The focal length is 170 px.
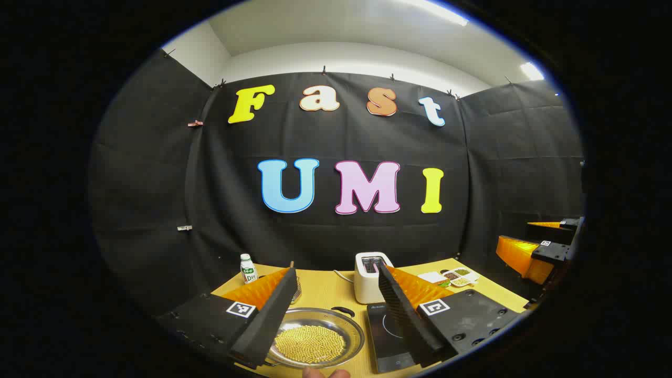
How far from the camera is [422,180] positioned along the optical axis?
0.911 meters

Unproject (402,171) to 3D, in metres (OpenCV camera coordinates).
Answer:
(0.355, -0.132, 0.906)

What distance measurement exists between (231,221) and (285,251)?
37.4 cm

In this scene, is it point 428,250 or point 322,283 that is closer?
point 322,283

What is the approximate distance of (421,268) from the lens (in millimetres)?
720

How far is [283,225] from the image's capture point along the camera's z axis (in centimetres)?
88.3

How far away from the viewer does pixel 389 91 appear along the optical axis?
889 millimetres

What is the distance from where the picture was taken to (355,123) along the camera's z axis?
0.886 metres

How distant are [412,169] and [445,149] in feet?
1.020

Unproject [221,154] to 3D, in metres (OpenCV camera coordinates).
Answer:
(-0.725, -0.268, 0.832)

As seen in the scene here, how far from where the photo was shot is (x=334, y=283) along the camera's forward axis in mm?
673

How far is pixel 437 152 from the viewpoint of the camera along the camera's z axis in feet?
2.984

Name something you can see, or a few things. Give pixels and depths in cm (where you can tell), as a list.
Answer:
- black induction cooktop (388, 336)
- small bottle (248, 269): 50.2 cm
- wooden table (325, 289): 62.5 cm
- steel pot (315, 338)
- small black handle (344, 310): 45.9 cm
- white toaster (370, 275): 47.3 cm

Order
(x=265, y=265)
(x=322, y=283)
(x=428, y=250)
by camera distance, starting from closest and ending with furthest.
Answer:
(x=322, y=283) → (x=265, y=265) → (x=428, y=250)

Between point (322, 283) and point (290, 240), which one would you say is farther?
point (290, 240)

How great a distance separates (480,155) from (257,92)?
5.116 ft

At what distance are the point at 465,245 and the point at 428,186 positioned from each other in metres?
0.586

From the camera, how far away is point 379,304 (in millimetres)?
419
